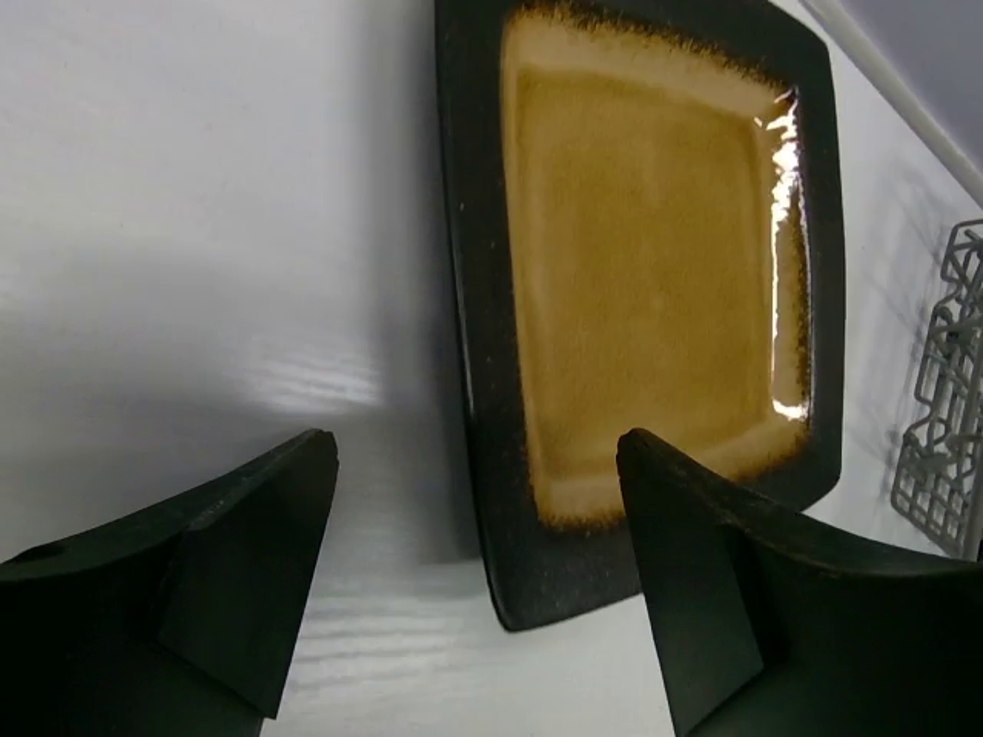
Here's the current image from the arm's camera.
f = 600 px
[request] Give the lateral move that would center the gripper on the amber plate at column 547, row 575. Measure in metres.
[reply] 0.020 right
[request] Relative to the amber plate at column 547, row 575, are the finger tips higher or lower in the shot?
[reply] higher
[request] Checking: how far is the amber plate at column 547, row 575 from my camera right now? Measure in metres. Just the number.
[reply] 0.167
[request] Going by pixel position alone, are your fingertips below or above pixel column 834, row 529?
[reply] above
